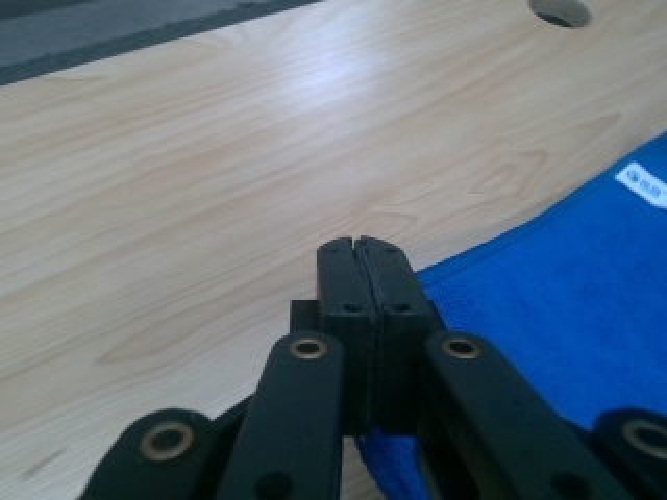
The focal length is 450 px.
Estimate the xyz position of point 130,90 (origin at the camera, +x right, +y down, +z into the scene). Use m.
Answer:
(-0.118, -0.093, 0.254)

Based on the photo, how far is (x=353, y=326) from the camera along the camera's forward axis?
0.080 m

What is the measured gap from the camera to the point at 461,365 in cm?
7.0

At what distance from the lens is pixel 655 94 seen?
12.37 inches

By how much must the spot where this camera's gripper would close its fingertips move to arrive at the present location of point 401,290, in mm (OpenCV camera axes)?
(9, 1, -24)

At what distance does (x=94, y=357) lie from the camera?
0.561 feet

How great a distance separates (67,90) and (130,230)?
4.29 inches

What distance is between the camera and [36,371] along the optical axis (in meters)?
0.165

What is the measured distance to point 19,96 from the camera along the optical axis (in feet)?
0.787

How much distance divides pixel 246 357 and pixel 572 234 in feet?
0.568

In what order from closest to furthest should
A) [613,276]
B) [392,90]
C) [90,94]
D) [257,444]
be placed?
[257,444], [613,276], [90,94], [392,90]

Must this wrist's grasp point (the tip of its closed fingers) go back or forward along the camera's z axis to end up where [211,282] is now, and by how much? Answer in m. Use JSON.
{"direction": "forward", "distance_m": 0.083}

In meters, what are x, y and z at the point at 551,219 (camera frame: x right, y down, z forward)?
(0.112, -0.016, 0.239)

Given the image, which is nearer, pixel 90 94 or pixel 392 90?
pixel 90 94

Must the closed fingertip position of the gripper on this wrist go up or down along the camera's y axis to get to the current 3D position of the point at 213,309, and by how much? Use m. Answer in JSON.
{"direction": "down", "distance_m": 0.019}

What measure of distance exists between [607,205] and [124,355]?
0.821 feet

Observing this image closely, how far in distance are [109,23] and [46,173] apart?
48.59 inches

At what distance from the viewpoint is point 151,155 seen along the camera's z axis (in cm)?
23.0

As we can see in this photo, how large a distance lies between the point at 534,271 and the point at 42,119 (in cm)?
26.5

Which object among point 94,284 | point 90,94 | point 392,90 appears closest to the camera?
point 94,284

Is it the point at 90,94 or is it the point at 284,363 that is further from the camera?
the point at 90,94

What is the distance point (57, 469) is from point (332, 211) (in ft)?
0.506

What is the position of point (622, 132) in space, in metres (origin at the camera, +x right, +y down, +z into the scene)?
(0.179, -0.073, 0.289)

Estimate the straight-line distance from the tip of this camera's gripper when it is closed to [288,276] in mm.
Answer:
93

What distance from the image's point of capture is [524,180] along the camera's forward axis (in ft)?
0.835

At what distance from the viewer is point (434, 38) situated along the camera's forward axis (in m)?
0.319

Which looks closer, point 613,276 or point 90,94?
point 613,276
